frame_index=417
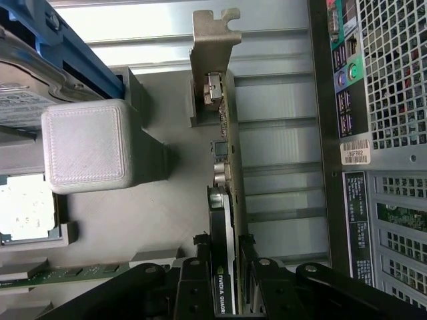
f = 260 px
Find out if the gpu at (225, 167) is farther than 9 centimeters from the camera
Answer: yes
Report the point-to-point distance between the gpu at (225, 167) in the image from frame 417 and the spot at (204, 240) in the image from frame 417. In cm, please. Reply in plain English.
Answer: Measured in 3D, the distance from the gpu at (225, 167) in the image from frame 417 to the spot at (204, 240) in the image from frame 417 is 4.3 centimeters.
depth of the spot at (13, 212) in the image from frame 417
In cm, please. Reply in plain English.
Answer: The distance between the lens and the spot at (13, 212) in the image from frame 417 is 20.0 centimeters.
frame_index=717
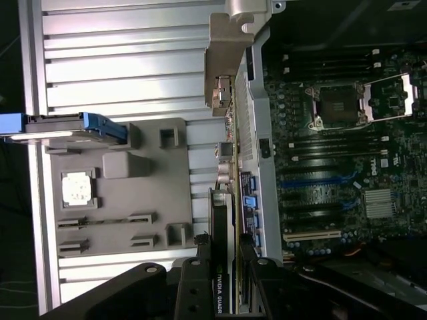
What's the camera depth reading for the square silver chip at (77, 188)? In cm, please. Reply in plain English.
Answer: The distance between the lens and the square silver chip at (77, 188) is 40.1 centimeters.
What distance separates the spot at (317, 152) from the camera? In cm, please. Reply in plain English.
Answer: The estimated depth of the spot at (317, 152) from the camera is 41.1 centimeters.
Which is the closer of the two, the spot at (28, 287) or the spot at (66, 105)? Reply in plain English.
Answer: Between the spot at (66, 105) and the spot at (28, 287), the nearer to the camera turns out to be the spot at (66, 105).
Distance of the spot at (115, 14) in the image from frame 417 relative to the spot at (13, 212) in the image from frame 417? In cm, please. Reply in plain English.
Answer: distance from the spot at (13, 212) in the image from frame 417 to the spot at (115, 14) in the image from frame 417 is roughly 18.5 centimeters
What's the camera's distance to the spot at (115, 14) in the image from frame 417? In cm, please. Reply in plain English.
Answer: The spot at (115, 14) in the image from frame 417 sits 22.9 centimeters from the camera.
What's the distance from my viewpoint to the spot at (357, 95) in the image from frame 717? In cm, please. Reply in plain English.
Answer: The scene depth at the spot at (357, 95) in the image from frame 717 is 41.2 centimeters.
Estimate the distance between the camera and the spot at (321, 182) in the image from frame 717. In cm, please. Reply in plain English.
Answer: The depth of the spot at (321, 182) in the image from frame 717 is 41.1 centimeters.
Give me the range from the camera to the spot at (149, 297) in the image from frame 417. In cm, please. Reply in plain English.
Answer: The camera sees the spot at (149, 297) in the image from frame 417 at a depth of 9.4 centimeters.
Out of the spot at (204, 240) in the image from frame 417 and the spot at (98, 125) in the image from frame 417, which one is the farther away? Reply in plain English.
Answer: Of the spot at (204, 240) in the image from frame 417 and the spot at (98, 125) in the image from frame 417, the one farther from the camera is the spot at (204, 240) in the image from frame 417.
